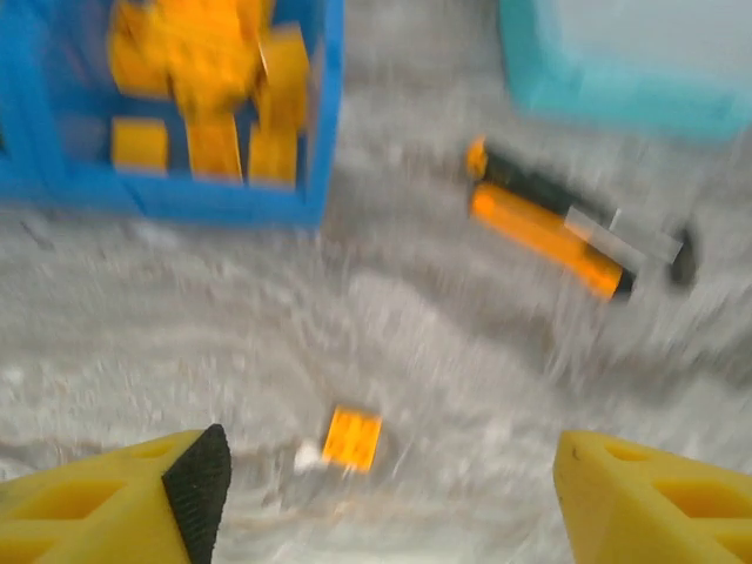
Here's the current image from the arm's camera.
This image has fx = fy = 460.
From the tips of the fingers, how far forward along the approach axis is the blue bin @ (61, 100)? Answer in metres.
0.184
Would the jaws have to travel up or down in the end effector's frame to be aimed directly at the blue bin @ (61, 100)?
up
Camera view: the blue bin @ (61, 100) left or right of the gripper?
left
